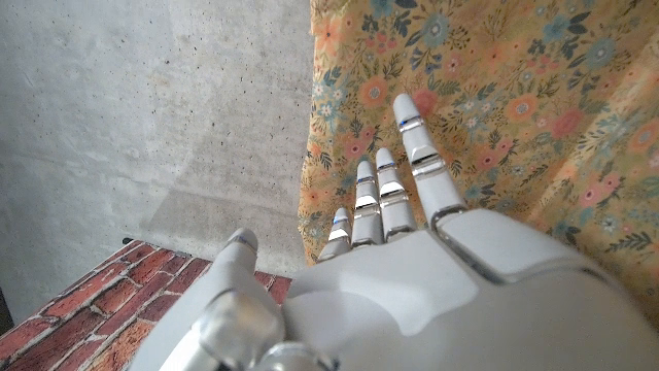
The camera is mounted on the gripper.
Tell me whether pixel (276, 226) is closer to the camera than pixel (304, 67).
no
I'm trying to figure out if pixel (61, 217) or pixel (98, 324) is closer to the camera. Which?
pixel (98, 324)
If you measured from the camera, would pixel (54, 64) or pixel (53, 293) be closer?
pixel (54, 64)
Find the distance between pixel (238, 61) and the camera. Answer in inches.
24.6 in
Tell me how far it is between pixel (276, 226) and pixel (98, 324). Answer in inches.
18.5 in
